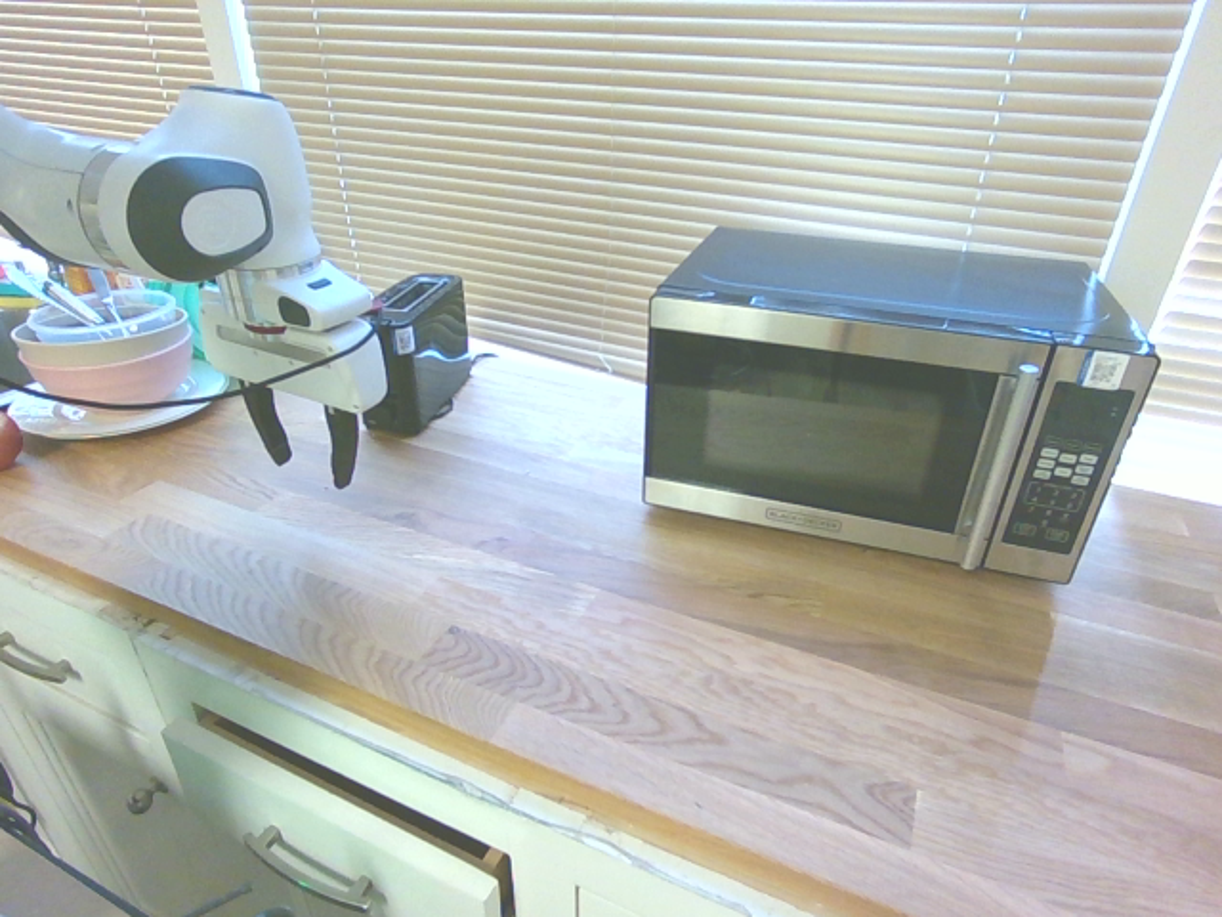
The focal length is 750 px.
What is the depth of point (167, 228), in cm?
50.5
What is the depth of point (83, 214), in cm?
51.3
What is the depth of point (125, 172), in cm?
49.8
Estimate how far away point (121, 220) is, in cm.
50.1
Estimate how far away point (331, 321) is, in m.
0.613
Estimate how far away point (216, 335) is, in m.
0.700
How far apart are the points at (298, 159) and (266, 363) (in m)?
0.186
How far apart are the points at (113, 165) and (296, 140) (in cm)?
13.8
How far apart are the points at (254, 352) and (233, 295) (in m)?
0.075
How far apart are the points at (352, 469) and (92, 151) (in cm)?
32.5
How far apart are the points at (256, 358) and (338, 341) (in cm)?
11.9
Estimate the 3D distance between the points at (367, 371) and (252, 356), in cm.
12.7
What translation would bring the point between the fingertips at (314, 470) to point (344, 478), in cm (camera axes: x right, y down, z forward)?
4.1, 0.7, -2.8
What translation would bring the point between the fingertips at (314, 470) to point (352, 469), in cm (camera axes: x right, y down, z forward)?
4.6, -0.2, -2.4
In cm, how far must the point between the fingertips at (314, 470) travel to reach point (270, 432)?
5.6
